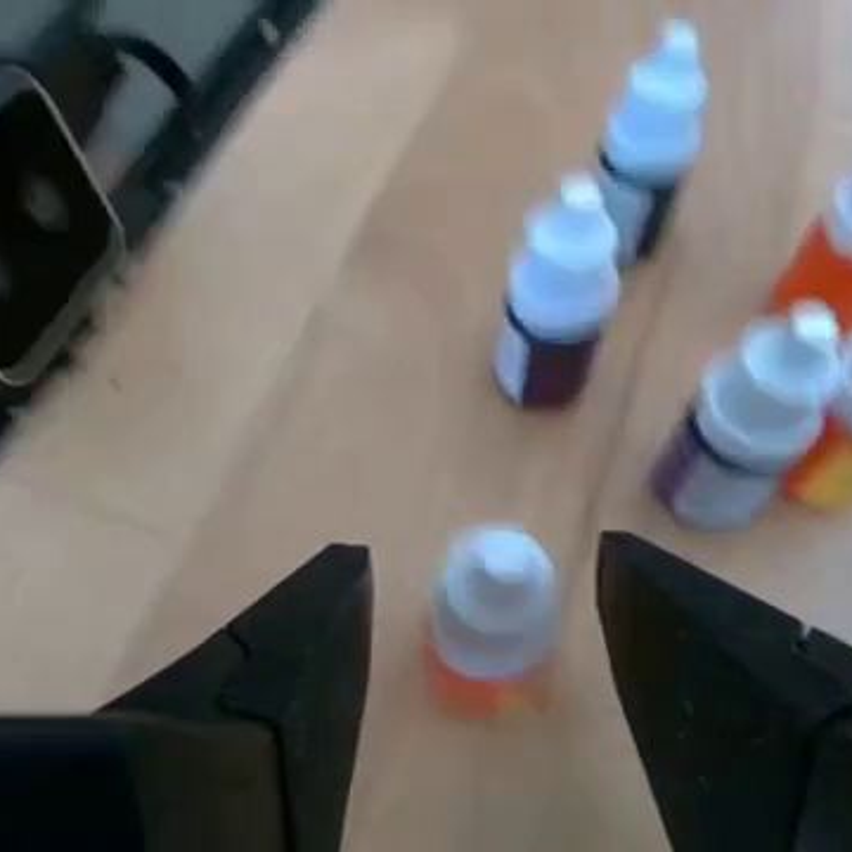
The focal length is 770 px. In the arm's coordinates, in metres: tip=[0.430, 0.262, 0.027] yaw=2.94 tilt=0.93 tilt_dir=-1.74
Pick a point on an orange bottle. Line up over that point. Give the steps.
Orange bottle: pixel (491, 621)
Spot straight below the gripper: (481, 623)
Gap right in the image: about -0.001 m
Gap up in the image: about -0.015 m
Image right, in the arm's axes = (cos(yaw), sin(yaw)) = (cos(2.94), sin(2.94)) = (-0.980, 0.200)
Image up, in the arm's axes = (-sin(yaw), cos(yaw)) = (-0.200, -0.980)
Move = gap right * image right + gap up * image up = -0.001 * (-0.980, 0.200) + (-0.015) * (-0.200, -0.980) = (0.004, 0.014) m
New position = tip + move = (0.430, 0.262) + (0.004, 0.014) = (0.434, 0.276) m
Distance to move = sqrt(0.004^2 + 0.014^2) = 0.015 m
Lined up before the move (within 0.02 m)? 0.015 < 0.02, so yes
